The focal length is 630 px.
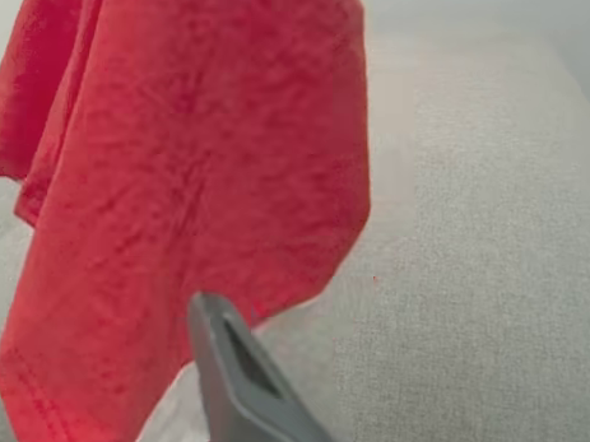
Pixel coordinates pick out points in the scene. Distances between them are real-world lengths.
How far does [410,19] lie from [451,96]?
0.541m

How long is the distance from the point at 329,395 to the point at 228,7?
0.218 m

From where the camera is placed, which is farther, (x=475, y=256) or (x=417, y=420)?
(x=475, y=256)

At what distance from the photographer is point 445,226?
471mm

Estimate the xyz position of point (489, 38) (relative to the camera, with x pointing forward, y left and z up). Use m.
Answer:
(1.040, -0.266, 0.260)

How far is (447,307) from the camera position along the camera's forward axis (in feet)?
1.290

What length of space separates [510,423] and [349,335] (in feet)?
0.286

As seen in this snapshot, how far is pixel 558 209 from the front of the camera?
503 millimetres

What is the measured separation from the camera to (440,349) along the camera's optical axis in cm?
36.5

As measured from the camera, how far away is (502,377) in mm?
351

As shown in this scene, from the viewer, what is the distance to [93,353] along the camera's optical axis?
0.202m

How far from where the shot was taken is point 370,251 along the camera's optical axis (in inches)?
17.35

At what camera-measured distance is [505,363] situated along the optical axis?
35.7 cm

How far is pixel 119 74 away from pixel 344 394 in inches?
8.65

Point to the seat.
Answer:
(520,339)

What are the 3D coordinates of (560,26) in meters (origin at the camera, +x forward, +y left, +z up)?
(1.309, -0.447, 0.341)

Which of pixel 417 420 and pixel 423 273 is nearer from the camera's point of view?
pixel 417 420
